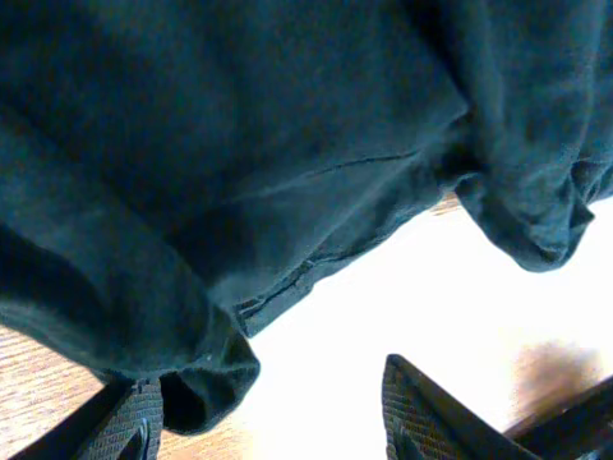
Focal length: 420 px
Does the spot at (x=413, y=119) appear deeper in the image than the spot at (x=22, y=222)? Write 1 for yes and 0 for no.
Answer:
1
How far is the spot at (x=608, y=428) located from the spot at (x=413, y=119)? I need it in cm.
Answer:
~34.9 centimeters
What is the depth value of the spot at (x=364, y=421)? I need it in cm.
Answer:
~20.2 centimeters
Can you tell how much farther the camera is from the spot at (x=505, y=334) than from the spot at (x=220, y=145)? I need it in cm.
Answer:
~13.3 centimeters
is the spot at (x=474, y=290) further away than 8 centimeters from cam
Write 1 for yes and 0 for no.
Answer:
1
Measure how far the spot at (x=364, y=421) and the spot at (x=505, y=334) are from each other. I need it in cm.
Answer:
~8.8 centimeters
